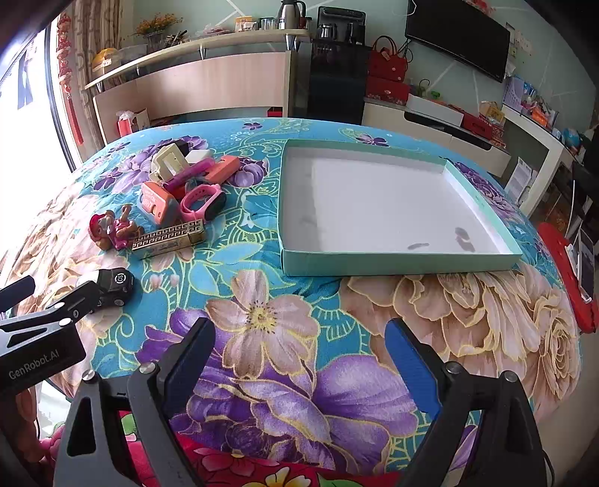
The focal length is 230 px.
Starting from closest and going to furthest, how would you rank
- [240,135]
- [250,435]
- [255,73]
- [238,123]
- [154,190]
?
[250,435], [154,190], [240,135], [238,123], [255,73]

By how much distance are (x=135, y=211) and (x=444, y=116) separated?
1.688 meters

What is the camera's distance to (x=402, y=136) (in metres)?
0.429

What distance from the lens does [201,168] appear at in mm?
265

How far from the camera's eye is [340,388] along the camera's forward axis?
13.1 cm

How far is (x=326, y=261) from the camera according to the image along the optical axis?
174mm

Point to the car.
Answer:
[112, 285]

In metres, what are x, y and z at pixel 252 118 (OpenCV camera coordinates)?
(-0.103, -0.311, 0.440)

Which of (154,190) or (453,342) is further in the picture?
(154,190)

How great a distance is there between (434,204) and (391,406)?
260mm

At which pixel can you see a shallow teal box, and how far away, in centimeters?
[393,259], 17.4 centimeters

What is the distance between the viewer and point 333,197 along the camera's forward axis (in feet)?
0.858

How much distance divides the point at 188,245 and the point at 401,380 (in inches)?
8.56

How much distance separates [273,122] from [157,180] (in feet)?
0.946

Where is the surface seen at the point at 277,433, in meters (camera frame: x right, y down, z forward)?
(-0.013, 0.109, 0.111)

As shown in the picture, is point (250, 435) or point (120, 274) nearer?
point (250, 435)

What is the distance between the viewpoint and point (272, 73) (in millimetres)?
1084

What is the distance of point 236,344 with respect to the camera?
148 millimetres

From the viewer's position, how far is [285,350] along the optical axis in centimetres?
14.8
